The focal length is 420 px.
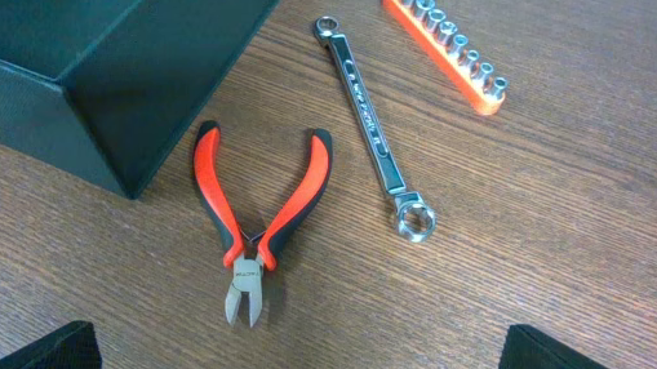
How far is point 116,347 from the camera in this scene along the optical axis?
17.0 cm

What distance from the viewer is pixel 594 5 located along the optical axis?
332 millimetres

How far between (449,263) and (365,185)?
5.8 cm

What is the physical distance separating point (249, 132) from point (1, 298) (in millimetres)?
142

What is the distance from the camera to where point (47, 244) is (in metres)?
0.189

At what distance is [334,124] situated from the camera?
24.5cm

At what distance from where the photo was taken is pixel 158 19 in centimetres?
17.4

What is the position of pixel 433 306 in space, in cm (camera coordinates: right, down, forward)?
(4.8, 5.7, 19.6)

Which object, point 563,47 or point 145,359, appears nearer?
point 145,359

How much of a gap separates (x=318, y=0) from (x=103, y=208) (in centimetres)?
20.4

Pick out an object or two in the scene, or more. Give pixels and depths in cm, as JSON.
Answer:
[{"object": "orange socket rail", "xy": [443, 29], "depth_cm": 26.9}, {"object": "wrench", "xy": [371, 128], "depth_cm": 23.4}]

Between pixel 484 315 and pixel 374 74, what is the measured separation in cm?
15.5

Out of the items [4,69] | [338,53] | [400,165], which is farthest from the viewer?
[338,53]

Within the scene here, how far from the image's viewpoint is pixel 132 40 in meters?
0.163

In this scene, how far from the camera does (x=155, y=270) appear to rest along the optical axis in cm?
18.9

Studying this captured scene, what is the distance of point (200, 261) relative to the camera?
0.194 metres

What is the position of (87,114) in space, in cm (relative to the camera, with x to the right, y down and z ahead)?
(-9.1, -2.7, 15.2)

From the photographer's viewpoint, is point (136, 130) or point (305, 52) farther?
point (305, 52)
